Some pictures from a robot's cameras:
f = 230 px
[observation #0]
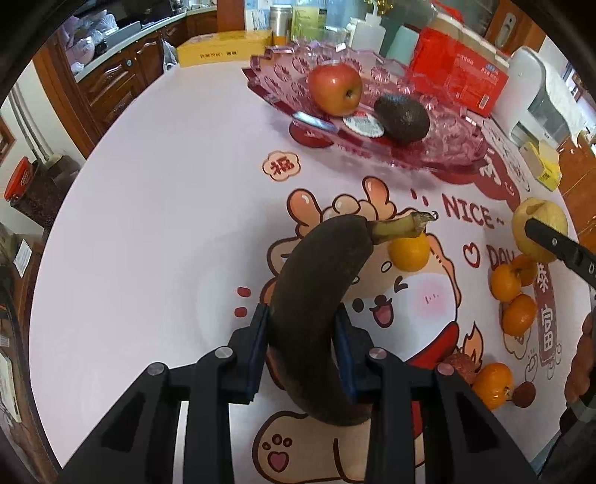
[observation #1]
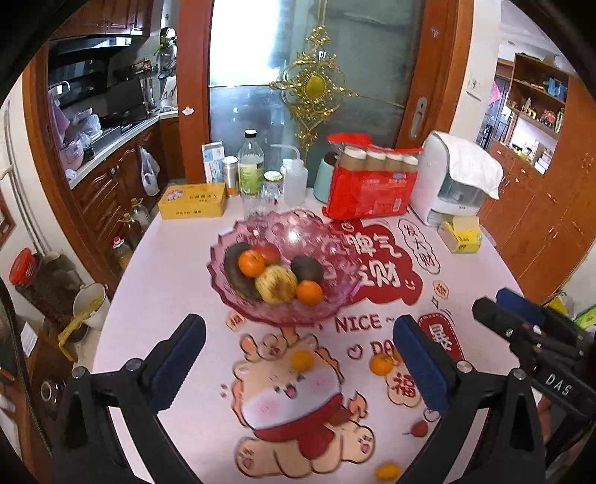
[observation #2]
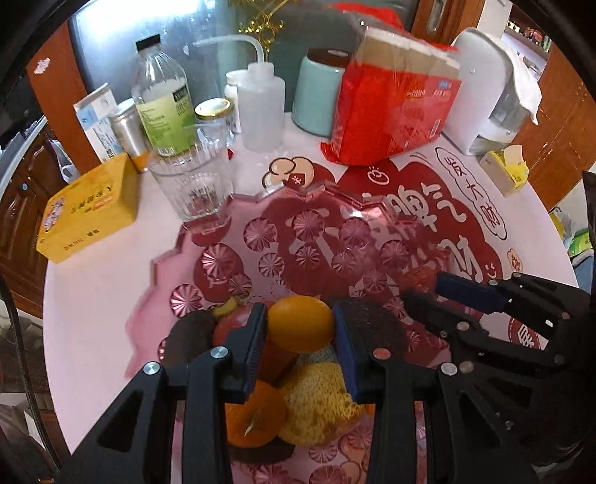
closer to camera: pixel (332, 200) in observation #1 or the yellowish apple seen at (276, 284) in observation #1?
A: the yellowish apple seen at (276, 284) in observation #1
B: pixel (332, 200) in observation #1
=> A
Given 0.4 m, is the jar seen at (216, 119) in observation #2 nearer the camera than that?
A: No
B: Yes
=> B
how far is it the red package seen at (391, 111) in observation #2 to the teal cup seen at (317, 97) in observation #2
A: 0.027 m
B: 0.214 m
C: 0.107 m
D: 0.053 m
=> C
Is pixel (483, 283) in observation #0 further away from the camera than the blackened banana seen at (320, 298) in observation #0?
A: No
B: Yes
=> B
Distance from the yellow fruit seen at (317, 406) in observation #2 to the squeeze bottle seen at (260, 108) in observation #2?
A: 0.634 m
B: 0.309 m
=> B
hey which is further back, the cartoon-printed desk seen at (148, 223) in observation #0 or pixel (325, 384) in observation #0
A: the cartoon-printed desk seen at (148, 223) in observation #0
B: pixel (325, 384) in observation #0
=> A
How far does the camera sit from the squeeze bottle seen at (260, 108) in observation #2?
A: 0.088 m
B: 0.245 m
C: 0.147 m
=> B
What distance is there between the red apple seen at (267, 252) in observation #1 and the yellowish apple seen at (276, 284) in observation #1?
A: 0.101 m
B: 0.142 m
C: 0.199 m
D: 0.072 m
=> D
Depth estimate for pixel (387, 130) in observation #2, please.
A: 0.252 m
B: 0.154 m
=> A
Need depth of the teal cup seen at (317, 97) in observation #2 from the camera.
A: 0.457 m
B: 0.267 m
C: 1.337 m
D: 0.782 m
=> B
